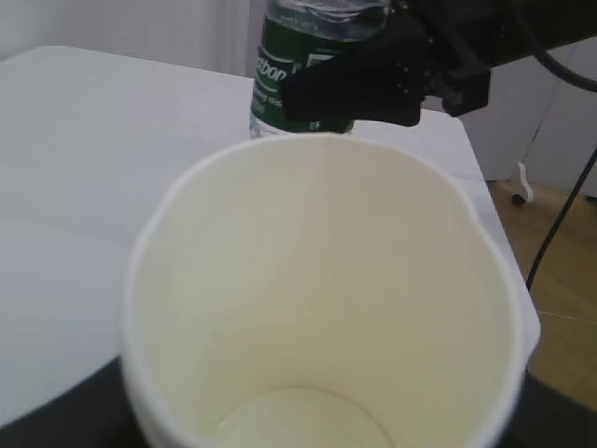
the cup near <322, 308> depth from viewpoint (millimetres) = 133
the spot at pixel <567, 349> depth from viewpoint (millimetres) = 1272
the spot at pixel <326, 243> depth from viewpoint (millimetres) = 122
